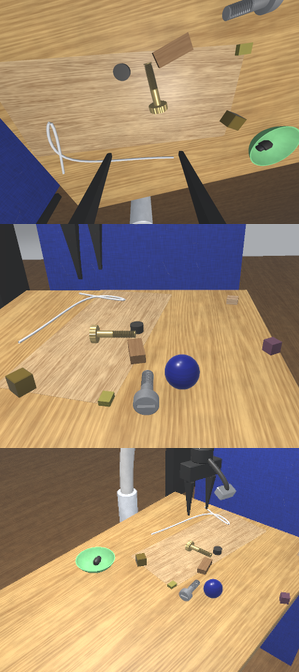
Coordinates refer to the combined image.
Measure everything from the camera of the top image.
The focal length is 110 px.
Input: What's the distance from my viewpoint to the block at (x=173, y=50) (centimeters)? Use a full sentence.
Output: From the lens, the block at (x=173, y=50) is about 19.9 centimeters away.
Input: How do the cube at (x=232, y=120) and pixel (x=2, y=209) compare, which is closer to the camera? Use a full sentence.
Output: Between pixel (x=2, y=209) and the cube at (x=232, y=120), the nearer to the camera turns out to be the cube at (x=232, y=120).
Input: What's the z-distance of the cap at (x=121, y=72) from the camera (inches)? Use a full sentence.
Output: The cap at (x=121, y=72) sits 8.1 inches from the camera.
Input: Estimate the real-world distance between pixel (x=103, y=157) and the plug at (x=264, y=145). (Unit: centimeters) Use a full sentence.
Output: The estimated distance from the plug at (x=264, y=145) to pixel (x=103, y=157) is 43.4 centimeters.
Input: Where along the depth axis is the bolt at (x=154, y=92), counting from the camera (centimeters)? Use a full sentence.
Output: Seen from the camera, the bolt at (x=154, y=92) lies at a depth of 21.7 centimeters.
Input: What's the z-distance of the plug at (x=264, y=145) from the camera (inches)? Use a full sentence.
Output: From where the picture was taken, the plug at (x=264, y=145) is about 12.1 inches away.
